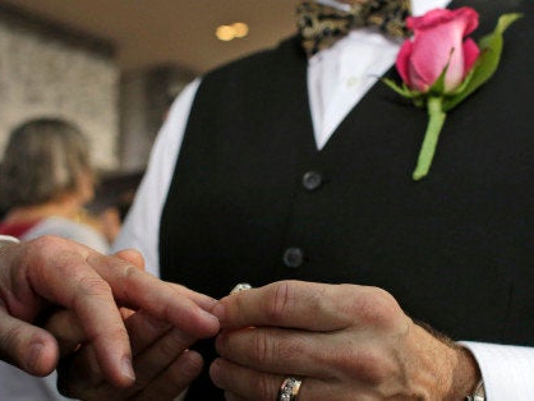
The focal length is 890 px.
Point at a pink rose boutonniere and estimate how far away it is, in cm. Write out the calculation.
Pixel: (445, 67)
Endpoints: (413, 176), (469, 8)
Size in the image = √((469 − 413)² + (176 − 8)²) = 177 px
Actual size ≈ 12.5 cm
Distance = focal length × actual size ÷ size in the image = 890 × 12.5 ÷ 177 = 62.9 cm
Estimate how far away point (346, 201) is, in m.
0.619
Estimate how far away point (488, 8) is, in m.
0.663
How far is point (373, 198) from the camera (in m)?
0.613
